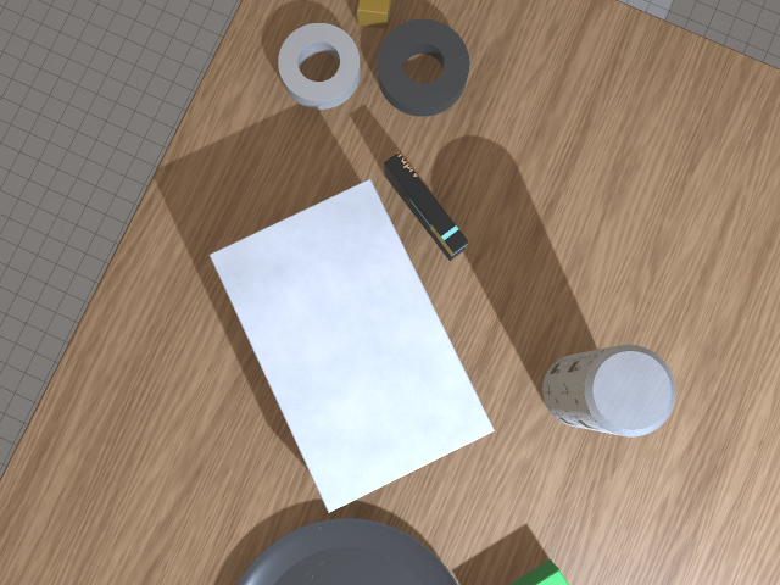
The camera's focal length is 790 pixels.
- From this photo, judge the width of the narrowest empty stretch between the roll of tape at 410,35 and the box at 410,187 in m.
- roughly 0.04 metres
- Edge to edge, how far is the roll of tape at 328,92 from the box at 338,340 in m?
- roughly 0.08 metres
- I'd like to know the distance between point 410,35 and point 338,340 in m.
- roughly 0.24 metres
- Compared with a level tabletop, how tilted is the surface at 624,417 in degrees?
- roughly 0°
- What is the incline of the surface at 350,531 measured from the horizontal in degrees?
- roughly 21°
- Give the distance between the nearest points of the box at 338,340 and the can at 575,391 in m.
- roughly 0.05 metres
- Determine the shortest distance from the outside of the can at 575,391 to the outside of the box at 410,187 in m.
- roughly 0.11 metres
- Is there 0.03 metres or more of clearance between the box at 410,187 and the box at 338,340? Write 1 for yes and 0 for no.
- 0
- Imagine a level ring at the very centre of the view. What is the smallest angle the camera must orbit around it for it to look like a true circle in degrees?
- roughly 7°
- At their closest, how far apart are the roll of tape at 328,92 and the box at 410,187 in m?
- roughly 0.07 metres
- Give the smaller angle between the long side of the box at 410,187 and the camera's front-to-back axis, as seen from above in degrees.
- roughly 37°
